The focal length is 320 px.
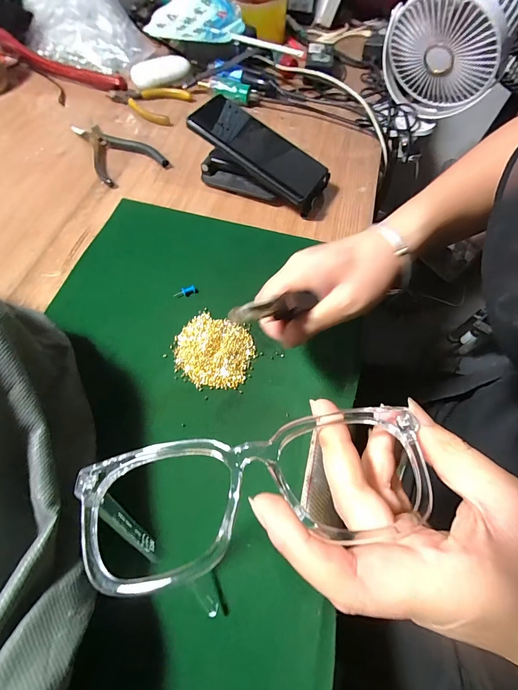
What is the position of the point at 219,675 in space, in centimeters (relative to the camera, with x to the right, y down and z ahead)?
(-2.5, 21.2, 20.7)

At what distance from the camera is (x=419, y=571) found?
4.03 inches

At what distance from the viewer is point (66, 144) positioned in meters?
0.45

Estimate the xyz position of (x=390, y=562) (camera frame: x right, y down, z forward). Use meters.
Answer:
(0.043, 0.071, 0.105)

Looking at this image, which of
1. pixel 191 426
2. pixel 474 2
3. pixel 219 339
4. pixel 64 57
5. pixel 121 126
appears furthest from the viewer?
pixel 64 57

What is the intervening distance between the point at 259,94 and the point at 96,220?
32.4cm

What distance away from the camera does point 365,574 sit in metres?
0.10

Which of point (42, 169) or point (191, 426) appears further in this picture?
point (42, 169)

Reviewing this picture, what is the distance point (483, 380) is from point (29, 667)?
424 millimetres

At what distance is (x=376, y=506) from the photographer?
127 millimetres

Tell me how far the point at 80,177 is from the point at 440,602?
52.1 cm

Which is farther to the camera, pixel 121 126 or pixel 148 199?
pixel 121 126

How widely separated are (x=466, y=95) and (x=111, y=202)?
1.657 feet

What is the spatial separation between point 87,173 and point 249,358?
1.107ft

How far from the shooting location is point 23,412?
0.19 m

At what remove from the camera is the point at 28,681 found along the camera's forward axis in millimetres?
152

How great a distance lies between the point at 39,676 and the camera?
0.15 metres

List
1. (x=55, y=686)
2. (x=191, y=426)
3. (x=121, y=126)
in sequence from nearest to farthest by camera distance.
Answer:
(x=55, y=686), (x=191, y=426), (x=121, y=126)

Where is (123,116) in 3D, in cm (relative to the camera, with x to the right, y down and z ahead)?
(-19.9, -33.6, 47.5)

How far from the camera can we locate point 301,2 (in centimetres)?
62.6

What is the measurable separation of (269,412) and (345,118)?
46.2 cm

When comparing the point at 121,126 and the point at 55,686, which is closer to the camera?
the point at 55,686

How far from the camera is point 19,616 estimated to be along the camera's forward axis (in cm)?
16.4
